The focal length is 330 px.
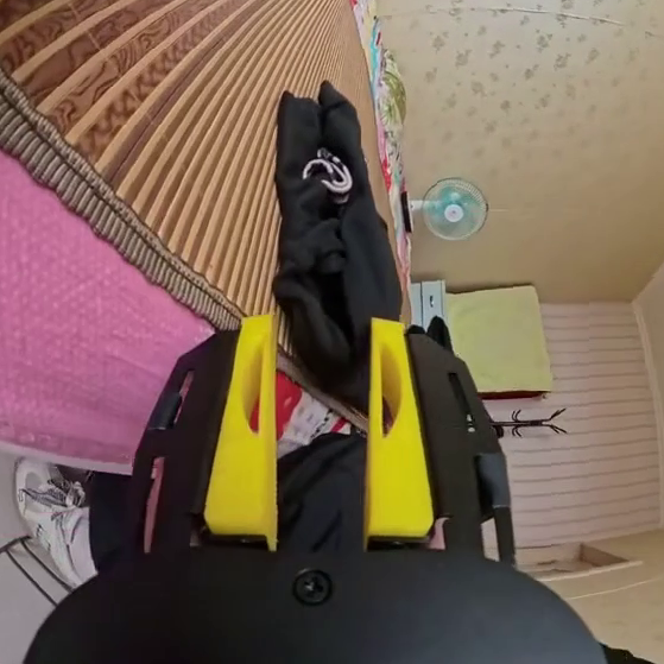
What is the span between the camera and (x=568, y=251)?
2.271 metres

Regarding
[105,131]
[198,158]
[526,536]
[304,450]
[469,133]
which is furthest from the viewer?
[526,536]

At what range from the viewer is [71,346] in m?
0.097

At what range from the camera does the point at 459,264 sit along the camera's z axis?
2.594m

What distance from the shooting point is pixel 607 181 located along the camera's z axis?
163.2 cm

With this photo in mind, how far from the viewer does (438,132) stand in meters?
1.623

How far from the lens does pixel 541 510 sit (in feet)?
7.368

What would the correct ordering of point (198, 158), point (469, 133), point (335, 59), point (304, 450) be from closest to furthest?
point (198, 158) < point (304, 450) < point (335, 59) < point (469, 133)

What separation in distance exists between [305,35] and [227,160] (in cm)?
29.5

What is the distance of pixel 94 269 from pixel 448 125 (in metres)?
1.988

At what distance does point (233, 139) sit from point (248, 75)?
7.0cm

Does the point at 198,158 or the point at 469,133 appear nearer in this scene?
the point at 198,158

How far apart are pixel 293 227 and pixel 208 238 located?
0.091m

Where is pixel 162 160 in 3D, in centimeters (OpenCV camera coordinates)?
(-7.8, -7.8, 13.0)

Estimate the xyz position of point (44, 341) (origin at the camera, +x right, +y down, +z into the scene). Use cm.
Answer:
(-9.6, 0.3, 8.7)

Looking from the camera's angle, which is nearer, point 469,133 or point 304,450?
point 304,450

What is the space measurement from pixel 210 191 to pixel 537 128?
209.0 cm

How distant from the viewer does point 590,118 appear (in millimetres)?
1307

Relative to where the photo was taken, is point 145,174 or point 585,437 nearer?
point 145,174

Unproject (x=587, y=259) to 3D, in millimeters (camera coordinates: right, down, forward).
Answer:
(2174, -608, 2315)

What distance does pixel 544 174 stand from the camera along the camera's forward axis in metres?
1.724

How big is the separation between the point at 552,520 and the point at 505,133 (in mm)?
2913

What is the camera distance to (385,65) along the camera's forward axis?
3.938 feet
